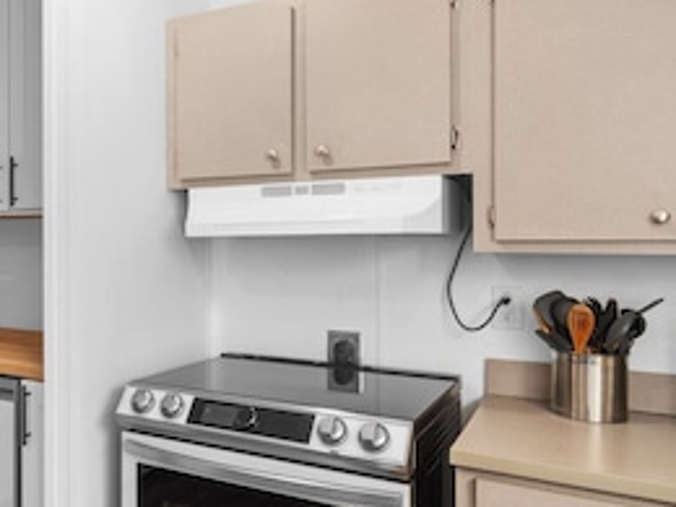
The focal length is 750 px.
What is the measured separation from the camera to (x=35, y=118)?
2.61 m

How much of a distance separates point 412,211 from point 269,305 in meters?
0.76

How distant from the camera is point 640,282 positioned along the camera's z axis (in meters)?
2.30

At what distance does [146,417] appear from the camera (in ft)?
6.63

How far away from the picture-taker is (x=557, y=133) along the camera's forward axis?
6.66 feet

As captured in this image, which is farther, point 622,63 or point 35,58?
point 35,58

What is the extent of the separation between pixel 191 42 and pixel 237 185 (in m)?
0.50

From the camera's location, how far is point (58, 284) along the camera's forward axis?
202 cm

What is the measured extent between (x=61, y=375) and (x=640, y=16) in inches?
67.4

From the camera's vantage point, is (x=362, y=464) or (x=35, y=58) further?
(x=35, y=58)

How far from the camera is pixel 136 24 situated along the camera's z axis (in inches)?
88.8

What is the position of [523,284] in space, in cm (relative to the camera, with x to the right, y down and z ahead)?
(50, 9, 239)

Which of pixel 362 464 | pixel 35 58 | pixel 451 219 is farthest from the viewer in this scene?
pixel 35 58

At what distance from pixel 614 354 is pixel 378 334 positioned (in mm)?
685

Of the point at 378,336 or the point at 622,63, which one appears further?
the point at 378,336

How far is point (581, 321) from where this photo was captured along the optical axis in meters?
2.10

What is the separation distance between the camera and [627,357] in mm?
2229

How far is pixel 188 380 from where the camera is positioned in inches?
85.1

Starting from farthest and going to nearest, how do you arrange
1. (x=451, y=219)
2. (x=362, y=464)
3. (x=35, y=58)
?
(x=35, y=58)
(x=451, y=219)
(x=362, y=464)

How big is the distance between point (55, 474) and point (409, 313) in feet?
3.91

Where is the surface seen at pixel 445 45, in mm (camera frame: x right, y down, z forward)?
(261, -552, 2111)

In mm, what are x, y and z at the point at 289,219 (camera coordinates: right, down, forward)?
(-152, -99, 2202)

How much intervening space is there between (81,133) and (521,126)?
1.15 metres
